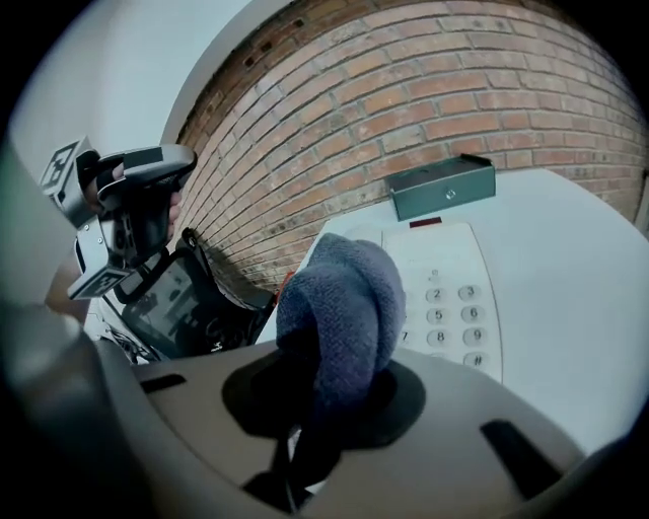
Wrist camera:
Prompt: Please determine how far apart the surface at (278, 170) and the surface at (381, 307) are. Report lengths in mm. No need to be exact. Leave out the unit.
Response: 579

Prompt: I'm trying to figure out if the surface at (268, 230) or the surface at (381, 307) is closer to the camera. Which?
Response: surface at (381, 307)

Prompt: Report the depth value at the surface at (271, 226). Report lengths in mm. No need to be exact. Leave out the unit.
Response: 682

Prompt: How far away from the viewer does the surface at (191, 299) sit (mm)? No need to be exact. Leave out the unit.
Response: 632

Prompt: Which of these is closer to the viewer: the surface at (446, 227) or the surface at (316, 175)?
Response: surface at (446, 227)

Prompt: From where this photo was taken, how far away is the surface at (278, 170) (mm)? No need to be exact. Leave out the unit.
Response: 493

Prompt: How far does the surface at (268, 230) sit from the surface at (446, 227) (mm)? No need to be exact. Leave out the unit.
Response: 702

